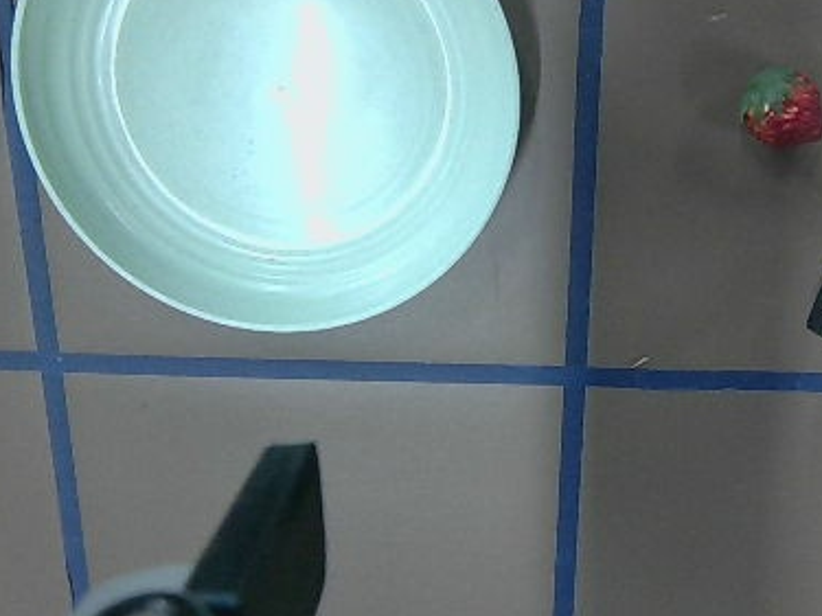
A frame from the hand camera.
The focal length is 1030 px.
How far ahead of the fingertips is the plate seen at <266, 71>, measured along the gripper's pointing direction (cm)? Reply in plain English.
The axial distance from the jaws to the plate seen at <266, 71> is 27 cm.
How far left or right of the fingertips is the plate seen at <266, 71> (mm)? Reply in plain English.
To line the gripper up with the plate seen at <266, 71>, it needs to move 135 mm left.
